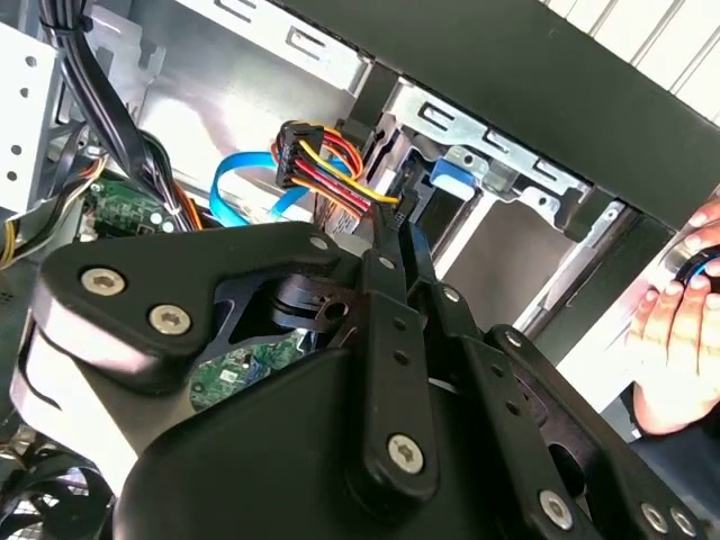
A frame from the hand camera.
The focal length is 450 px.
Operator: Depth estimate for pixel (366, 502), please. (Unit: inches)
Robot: Looking through the camera, pixel (366, 502) is about 2.5in away.
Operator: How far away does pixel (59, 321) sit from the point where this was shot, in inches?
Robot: The estimated depth of pixel (59, 321) from the camera is 2.6in.
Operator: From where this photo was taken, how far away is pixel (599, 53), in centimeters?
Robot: Pixel (599, 53) sits 13.5cm from the camera.
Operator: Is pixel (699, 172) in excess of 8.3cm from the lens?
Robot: yes
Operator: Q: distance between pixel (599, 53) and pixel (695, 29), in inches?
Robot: As the crow flies, pixel (599, 53) to pixel (695, 29) is 9.2in.
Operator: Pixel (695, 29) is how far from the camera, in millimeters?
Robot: The camera is separated from pixel (695, 29) by 291mm.
